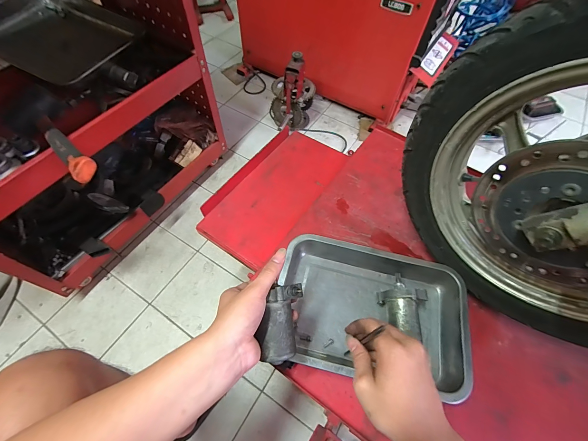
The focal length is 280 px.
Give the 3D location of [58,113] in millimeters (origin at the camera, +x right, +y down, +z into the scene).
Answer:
(-576, -262, 687)

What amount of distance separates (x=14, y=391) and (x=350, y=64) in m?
1.427

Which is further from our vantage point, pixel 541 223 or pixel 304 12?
pixel 304 12

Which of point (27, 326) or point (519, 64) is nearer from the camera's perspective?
point (519, 64)

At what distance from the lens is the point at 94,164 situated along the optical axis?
507mm

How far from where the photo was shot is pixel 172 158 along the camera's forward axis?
3.004 feet

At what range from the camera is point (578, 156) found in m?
0.285

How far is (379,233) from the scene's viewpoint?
0.570 meters

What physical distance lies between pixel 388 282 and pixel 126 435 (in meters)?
0.426

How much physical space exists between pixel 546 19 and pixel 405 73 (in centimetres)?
80.5

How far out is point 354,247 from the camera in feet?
1.681

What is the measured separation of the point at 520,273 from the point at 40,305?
1.143 metres

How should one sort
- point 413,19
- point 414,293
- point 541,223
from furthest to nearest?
point 413,19 > point 414,293 > point 541,223

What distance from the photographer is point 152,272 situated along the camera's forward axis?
85.7 cm

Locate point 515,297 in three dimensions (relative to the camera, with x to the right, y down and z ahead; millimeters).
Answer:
(342, 120, 433)

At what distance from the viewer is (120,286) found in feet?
2.740

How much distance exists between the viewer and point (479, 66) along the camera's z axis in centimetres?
32.4

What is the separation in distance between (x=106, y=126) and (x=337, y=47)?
1045 mm

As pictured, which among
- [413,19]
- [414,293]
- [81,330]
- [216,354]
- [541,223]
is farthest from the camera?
[413,19]

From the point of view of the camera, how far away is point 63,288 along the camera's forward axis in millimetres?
733

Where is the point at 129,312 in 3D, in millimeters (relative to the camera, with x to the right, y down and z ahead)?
(-469, 263, 797)

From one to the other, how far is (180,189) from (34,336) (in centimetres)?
55.5

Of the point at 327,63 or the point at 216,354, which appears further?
the point at 327,63
